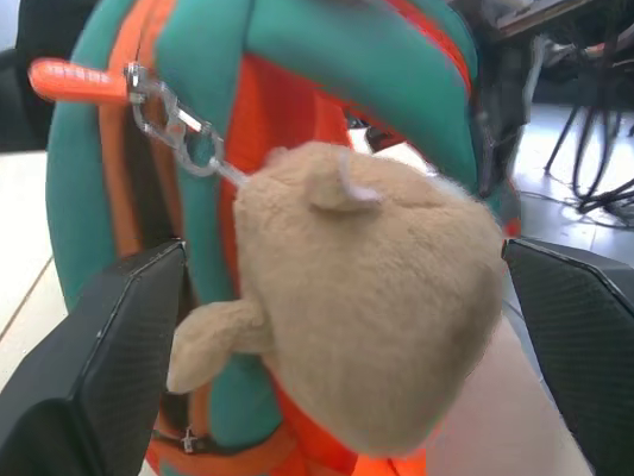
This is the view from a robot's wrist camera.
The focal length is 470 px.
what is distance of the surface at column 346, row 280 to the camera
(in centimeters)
10.0 centimeters
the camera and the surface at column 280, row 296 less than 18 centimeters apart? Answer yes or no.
Yes
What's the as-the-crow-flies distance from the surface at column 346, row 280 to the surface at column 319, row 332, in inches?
0.5 inches
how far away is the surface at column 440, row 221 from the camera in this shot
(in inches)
4.0 inches
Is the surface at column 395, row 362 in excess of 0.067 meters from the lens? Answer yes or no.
Yes
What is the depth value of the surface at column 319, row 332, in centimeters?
10.4 centimeters
